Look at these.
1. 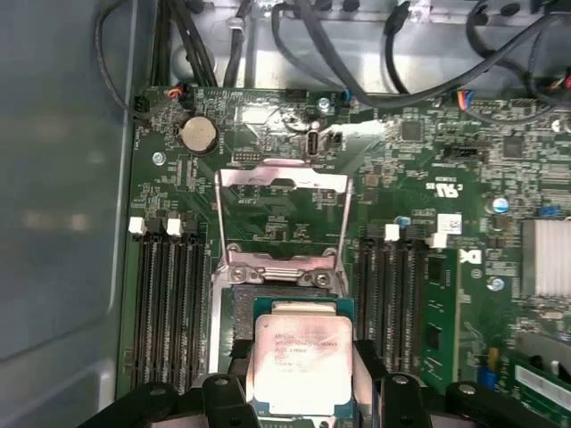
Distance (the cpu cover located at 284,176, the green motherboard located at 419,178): 3.0 inches
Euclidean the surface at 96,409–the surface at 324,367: 5.2 inches
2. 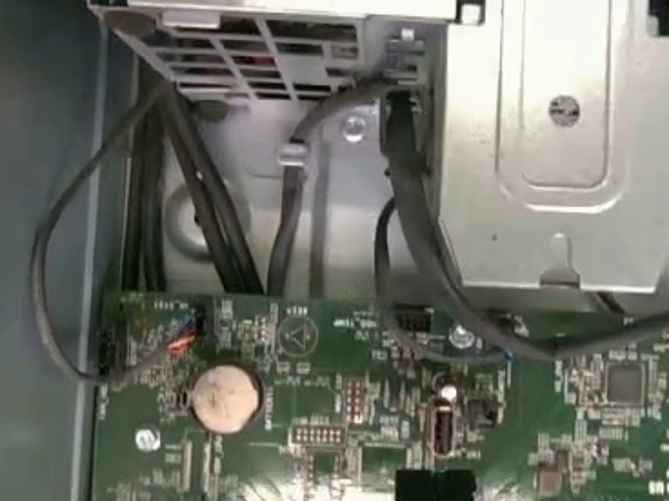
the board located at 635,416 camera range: 8.6 inches
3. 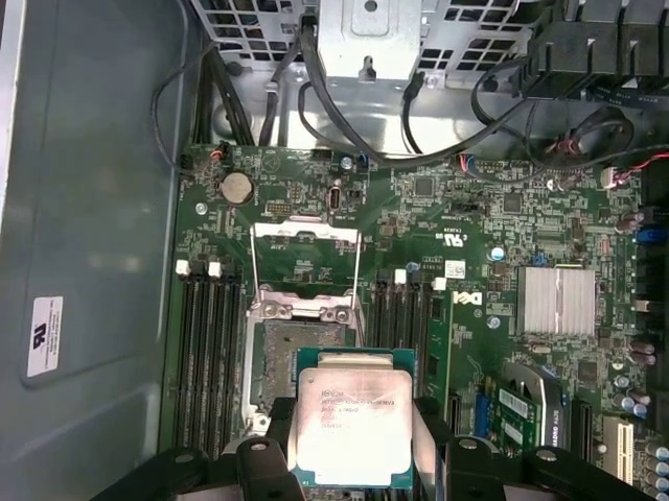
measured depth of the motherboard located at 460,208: 10.6 inches
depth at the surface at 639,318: 10.3 inches
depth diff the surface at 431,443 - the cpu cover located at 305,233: -6.0 inches
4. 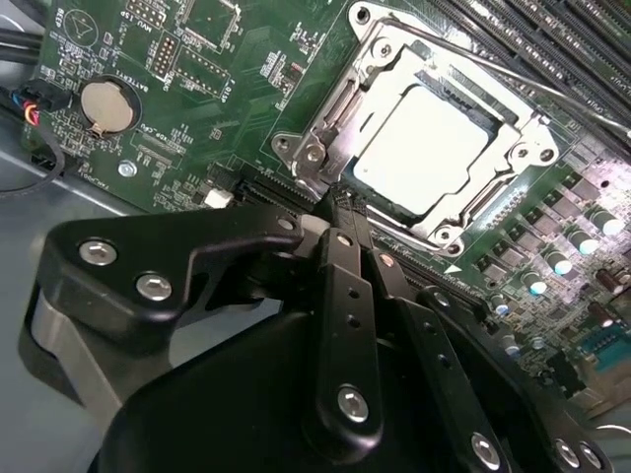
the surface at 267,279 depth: 4.2 inches
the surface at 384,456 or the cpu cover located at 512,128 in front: the surface at 384,456
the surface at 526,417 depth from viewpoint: 3.3 inches
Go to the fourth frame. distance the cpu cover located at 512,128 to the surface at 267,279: 4.4 inches
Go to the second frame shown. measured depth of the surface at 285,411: 8.8 inches
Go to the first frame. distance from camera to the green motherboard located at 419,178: 7.9 inches
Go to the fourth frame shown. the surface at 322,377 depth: 2.5 inches
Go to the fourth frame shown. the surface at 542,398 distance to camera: 3.5 inches
